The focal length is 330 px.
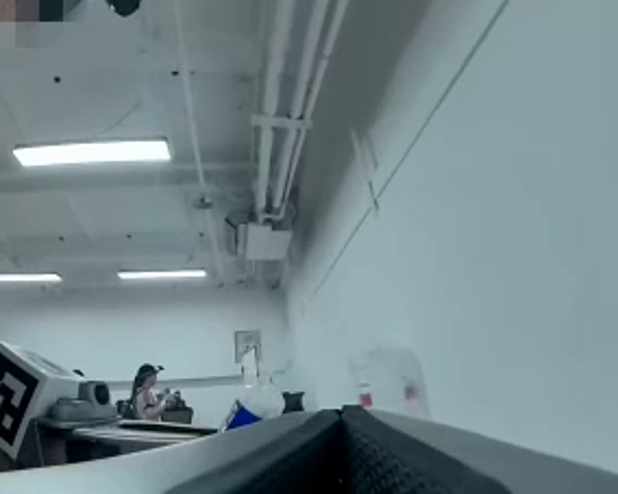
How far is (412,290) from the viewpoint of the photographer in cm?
148.0

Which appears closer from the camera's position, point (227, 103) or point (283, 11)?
point (283, 11)

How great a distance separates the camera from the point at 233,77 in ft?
8.689

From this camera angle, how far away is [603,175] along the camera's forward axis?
0.566 meters

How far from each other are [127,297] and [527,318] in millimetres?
5672

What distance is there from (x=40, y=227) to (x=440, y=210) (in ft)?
16.429

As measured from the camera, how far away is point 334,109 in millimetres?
2581

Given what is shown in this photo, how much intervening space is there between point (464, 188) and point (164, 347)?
5.146 m

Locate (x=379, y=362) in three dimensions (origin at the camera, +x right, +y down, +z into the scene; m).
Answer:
(0.319, 0.533, 1.438)

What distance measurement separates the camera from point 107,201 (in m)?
3.681

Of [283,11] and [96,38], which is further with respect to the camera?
[96,38]

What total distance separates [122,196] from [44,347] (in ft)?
10.317

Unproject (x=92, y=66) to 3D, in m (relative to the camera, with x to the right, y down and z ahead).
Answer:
(-1.815, -1.479, 2.297)

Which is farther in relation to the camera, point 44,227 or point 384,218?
point 44,227

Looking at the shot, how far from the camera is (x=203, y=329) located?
5.209m

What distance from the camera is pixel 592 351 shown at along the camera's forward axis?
593 millimetres

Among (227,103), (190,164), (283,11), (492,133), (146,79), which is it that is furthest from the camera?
(190,164)

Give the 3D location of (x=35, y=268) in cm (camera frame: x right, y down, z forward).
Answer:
(-427.8, 33.2, 441.1)

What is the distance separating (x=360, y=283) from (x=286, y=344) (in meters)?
3.540

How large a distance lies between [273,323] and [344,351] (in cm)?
306.8

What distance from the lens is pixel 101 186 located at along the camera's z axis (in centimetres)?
332.4

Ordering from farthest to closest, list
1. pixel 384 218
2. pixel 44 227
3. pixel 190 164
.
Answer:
pixel 44 227 > pixel 190 164 > pixel 384 218

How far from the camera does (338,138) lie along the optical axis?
2484 mm
